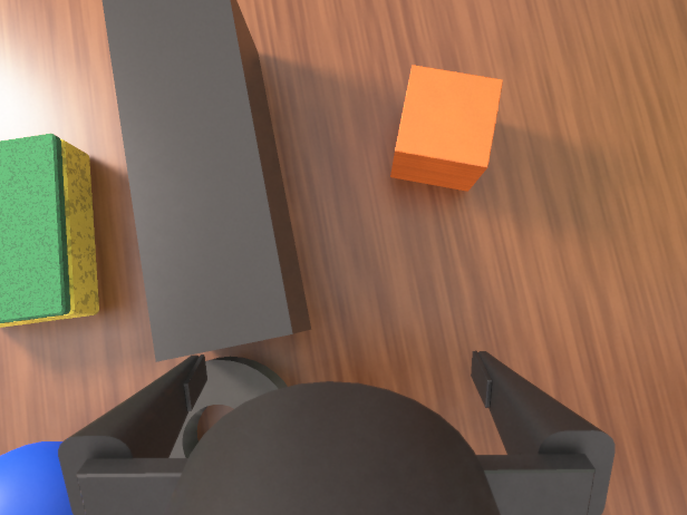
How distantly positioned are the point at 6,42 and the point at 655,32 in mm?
349

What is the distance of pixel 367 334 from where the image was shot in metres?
0.236

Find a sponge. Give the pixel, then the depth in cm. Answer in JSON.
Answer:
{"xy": [37, 232], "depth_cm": 21.8}

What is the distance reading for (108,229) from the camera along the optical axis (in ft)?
0.816

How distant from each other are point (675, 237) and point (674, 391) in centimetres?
7.4

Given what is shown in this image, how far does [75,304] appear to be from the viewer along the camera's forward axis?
0.222m

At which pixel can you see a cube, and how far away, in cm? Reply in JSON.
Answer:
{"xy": [446, 127], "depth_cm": 20.6}

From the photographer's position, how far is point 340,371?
0.769 ft

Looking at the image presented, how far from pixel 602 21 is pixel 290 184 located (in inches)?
7.23

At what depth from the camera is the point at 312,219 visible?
244 millimetres

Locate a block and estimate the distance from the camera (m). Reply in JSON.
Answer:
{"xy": [202, 173], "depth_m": 0.186}

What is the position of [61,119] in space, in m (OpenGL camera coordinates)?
(-0.152, 0.075, -0.258)

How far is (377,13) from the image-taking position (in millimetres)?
256

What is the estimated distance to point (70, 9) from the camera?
26.5cm

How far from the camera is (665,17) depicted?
0.816ft

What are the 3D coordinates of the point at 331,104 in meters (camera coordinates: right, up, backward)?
(-0.006, 0.081, -0.251)

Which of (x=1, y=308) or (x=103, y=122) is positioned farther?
(x=103, y=122)

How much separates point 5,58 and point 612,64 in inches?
12.87

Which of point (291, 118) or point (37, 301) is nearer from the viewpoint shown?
point (37, 301)

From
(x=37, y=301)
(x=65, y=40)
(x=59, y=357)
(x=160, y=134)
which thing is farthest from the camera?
(x=65, y=40)
